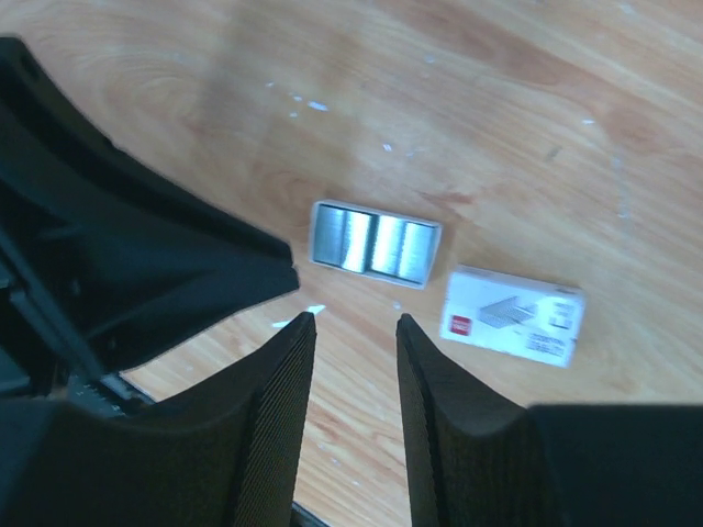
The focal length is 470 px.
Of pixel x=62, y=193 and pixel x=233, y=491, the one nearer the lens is pixel x=233, y=491.
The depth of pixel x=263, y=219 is 24.4 cm.
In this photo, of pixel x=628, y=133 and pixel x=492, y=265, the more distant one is pixel x=492, y=265.
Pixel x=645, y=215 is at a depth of 18.0 cm.
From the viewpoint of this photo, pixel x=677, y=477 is 3.0 cm away.
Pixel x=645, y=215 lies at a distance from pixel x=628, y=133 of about 3.3 cm.
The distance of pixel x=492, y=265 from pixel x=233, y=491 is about 16.8 cm.
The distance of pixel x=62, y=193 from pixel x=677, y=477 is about 14.9 cm.
